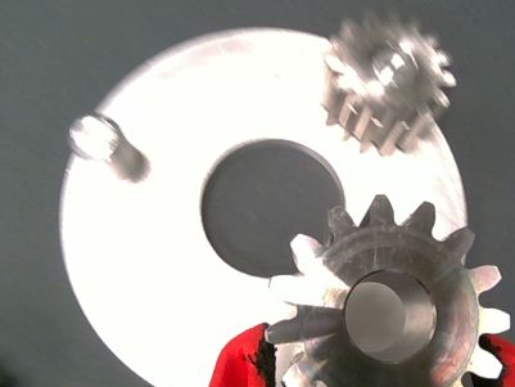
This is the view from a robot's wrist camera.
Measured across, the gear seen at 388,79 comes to 1.6 inches.
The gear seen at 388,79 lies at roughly 6.1 inches from the camera.
